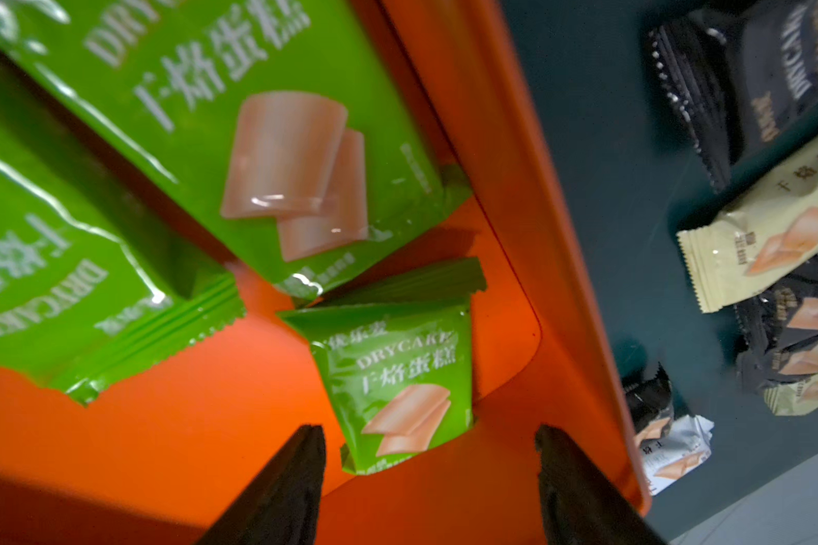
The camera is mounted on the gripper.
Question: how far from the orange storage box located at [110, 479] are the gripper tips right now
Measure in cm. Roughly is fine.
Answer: Something like 11 cm.

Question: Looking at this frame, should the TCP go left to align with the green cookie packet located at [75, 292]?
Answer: yes

